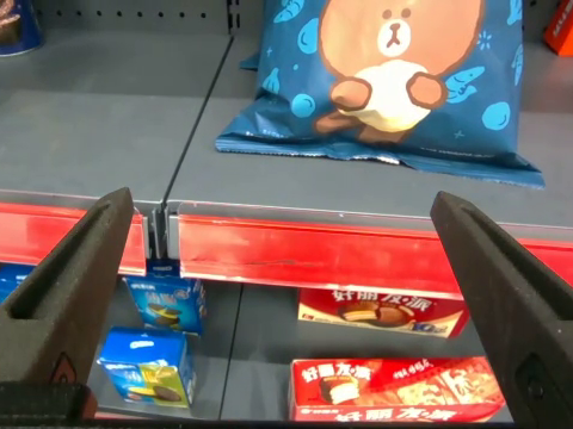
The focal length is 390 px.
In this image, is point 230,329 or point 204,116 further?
point 230,329

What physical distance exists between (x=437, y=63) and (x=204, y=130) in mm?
176

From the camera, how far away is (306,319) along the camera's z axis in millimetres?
674

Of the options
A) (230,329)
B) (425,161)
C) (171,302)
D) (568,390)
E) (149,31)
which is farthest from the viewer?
(230,329)

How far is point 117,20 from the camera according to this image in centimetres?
45.3

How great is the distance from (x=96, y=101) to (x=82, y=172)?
0.344 ft

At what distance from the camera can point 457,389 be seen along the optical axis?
490 mm

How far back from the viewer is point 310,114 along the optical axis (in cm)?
26.8

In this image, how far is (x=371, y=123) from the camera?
10.70 inches

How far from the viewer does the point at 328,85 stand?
258 mm

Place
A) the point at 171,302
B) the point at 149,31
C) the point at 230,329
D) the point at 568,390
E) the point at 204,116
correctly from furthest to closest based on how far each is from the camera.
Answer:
the point at 230,329 → the point at 171,302 → the point at 149,31 → the point at 204,116 → the point at 568,390

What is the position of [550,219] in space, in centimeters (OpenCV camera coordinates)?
(16.1, 0.3, 25.0)

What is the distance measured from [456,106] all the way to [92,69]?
0.341 meters

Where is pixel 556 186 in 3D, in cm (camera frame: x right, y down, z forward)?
(18.1, -1.9, 27.4)

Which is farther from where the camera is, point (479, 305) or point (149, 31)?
point (149, 31)

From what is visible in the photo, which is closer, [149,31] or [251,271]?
[251,271]

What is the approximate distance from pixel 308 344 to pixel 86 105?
0.489 m

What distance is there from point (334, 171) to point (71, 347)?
0.232 metres

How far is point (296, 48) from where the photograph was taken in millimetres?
260

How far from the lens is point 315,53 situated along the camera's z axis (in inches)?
10.10

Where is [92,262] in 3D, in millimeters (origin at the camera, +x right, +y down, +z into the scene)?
(-44, 11, 86)

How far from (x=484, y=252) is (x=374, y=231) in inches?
5.73

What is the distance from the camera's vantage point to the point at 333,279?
252 millimetres
